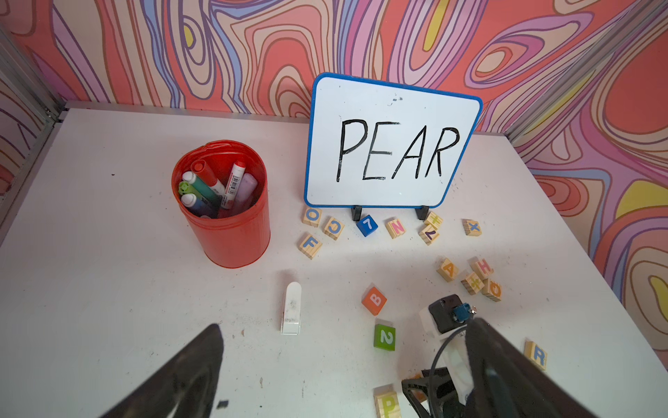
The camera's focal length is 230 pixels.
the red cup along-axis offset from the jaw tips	17 centimeters
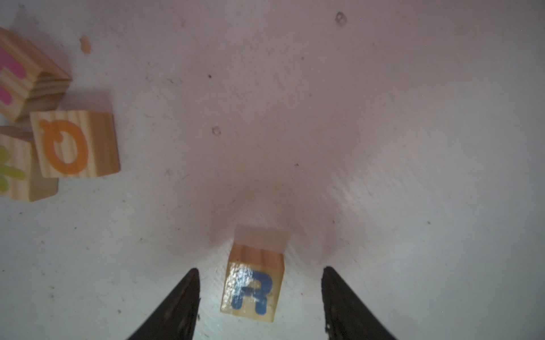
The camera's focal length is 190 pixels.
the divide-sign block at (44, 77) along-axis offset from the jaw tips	4 centimeters
